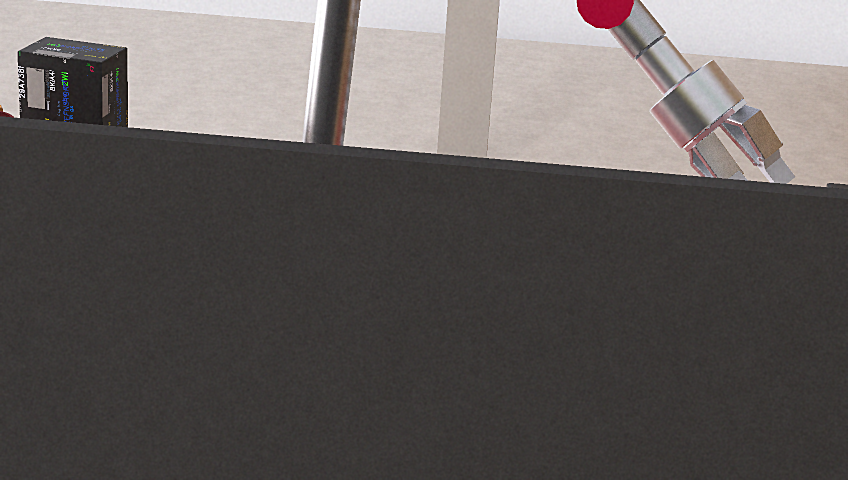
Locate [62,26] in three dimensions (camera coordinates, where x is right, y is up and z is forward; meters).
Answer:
(-1.381, 0.816, 5.889)

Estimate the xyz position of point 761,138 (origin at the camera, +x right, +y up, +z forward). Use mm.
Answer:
(332, 100, 1517)

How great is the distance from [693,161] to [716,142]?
3.4 centimetres

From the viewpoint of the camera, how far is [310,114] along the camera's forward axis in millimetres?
1612

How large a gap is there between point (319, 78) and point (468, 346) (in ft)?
1.92

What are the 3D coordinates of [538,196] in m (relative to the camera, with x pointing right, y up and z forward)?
(0.077, 0.029, 1.031)

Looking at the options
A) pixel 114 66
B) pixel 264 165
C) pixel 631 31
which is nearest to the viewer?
pixel 264 165

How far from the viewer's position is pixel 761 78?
583.3 cm

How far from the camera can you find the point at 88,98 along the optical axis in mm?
1661

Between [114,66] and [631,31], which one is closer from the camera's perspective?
[631,31]

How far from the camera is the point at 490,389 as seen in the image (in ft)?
3.57

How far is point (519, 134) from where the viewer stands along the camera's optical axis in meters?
5.02

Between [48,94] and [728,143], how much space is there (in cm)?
368.5

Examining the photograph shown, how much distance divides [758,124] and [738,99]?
1.93 inches

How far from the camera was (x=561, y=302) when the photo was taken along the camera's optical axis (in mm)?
1058

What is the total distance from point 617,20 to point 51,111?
618mm

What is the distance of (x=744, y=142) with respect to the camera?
1.54 metres

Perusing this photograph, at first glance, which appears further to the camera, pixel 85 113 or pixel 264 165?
pixel 85 113

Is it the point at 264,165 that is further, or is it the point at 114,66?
the point at 114,66

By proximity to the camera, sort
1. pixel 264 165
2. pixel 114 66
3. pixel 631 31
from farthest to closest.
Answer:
pixel 114 66 → pixel 631 31 → pixel 264 165

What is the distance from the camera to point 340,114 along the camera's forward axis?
1612 mm

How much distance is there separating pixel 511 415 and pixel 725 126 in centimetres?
55.9

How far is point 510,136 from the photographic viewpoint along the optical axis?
5.00 meters
